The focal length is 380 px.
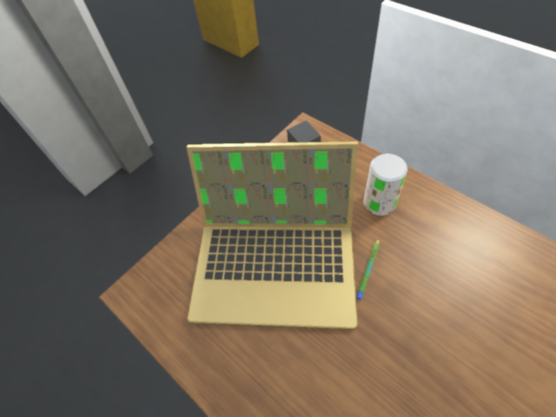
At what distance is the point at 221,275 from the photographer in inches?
28.85

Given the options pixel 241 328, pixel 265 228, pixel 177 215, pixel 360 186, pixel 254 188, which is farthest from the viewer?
pixel 177 215

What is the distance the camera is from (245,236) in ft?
2.554

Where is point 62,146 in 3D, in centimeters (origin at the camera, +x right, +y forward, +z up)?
(-100.4, 175.5, 29.0)

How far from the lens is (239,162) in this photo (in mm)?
701

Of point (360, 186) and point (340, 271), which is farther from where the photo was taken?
point (360, 186)

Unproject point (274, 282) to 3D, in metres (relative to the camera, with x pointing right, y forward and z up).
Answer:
(-0.006, 0.718, -0.139)

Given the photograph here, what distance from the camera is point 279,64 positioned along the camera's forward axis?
2.493 meters

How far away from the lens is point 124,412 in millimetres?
1410

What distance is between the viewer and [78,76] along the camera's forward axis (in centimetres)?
156.8

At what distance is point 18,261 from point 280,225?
1635 millimetres

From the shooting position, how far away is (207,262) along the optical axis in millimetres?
751

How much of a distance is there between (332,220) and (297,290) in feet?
0.517

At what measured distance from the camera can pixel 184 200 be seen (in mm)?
1938

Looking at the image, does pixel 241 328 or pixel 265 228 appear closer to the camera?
pixel 241 328

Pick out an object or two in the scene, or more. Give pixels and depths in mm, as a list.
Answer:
- laptop (275, 234): 775 mm
- can (384, 183): 706 mm
- pen (367, 270): 721 mm

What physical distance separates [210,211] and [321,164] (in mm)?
244

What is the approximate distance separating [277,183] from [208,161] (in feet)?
0.446
